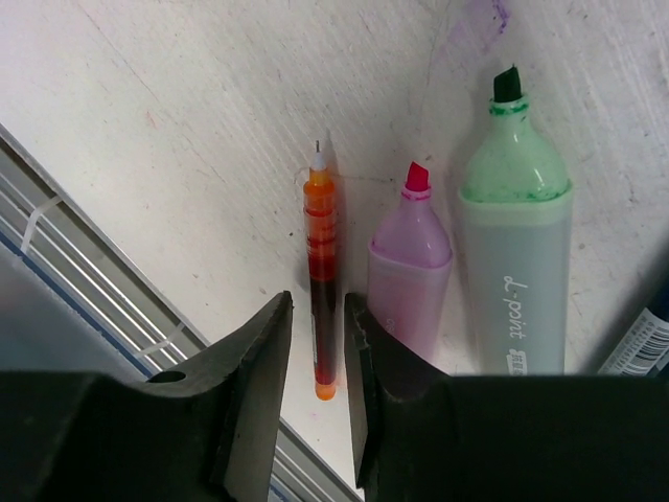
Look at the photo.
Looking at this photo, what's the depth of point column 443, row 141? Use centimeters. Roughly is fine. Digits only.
10

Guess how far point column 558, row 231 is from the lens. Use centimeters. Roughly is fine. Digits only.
9

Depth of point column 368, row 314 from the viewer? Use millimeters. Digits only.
121

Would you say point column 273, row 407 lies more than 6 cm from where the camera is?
yep

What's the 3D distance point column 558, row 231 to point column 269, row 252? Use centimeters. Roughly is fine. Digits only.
10

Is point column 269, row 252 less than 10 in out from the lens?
yep

